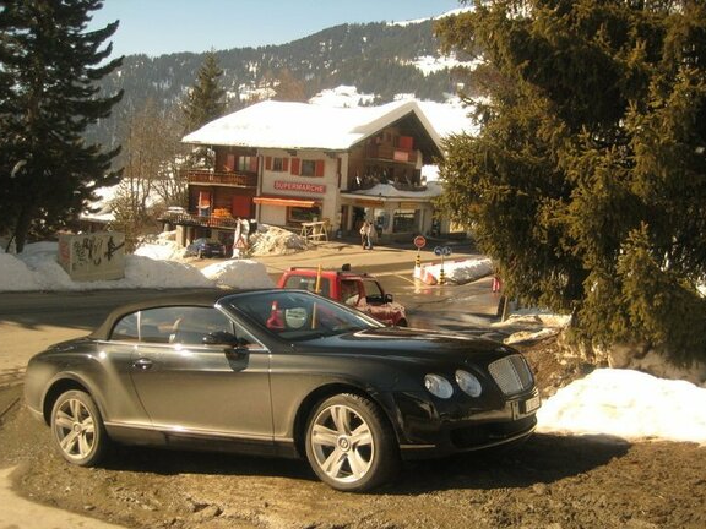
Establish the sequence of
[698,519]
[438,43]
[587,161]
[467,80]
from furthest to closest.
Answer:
[467,80]
[438,43]
[587,161]
[698,519]

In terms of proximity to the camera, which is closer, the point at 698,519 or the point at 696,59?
the point at 698,519

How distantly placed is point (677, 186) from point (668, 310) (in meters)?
1.23

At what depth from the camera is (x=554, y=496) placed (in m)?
4.69

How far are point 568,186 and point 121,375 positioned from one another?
17.7 ft

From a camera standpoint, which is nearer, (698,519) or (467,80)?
(698,519)

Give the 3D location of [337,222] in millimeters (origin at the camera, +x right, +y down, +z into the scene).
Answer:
(-1126, -3110, 57511)

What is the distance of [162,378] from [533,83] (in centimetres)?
548

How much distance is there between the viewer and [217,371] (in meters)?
5.54

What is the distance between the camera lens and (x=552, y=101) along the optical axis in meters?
8.99

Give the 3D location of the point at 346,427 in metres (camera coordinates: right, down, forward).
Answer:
(-0.04, 1.05, 5.02)

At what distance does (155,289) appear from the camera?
24596 millimetres

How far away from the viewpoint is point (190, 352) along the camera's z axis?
573 centimetres

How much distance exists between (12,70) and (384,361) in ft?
96.3

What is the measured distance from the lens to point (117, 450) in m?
6.49

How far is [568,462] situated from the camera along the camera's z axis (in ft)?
18.0

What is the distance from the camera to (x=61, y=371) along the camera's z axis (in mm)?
6359

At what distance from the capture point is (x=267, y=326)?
5.66 meters

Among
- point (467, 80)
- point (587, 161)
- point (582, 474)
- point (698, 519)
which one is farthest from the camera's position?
point (467, 80)

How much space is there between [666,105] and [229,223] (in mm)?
52093

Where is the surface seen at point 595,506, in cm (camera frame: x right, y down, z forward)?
(140, 140, 450)

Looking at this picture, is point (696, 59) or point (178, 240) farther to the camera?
point (178, 240)

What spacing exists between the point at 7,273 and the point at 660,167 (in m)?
18.2
